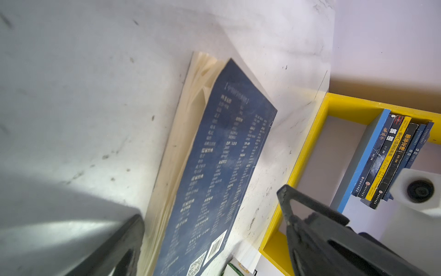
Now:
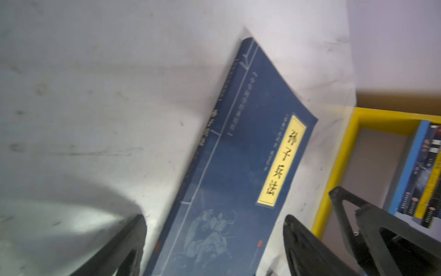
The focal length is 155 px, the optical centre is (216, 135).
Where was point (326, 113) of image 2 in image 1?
[299, 93]
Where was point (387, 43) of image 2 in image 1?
[368, 21]
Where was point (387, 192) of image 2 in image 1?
[343, 175]
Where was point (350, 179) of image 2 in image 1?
[313, 163]
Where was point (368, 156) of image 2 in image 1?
[331, 142]
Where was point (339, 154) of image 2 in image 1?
[308, 138]
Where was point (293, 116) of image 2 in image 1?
moved
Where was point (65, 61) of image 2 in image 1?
out of view
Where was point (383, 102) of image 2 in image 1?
[352, 90]
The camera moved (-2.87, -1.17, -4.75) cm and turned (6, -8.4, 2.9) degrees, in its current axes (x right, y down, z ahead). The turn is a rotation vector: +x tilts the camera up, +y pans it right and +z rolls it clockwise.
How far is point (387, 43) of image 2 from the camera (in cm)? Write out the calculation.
Match in image 1: (368, 21)
Lens distortion: small, but non-square pixels can throw off triangulation
Depth ≈ 31.2 cm
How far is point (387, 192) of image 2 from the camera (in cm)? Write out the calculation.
Match in image 1: (343, 175)
Lens distortion: small
Without the rotation = (343, 175) rotated by (-6, 8.4, -2.9) degrees = (395, 192)
Parallax in x = 395 - 387 = 8 px, too small to triangulate
Depth ≈ 53.6 cm
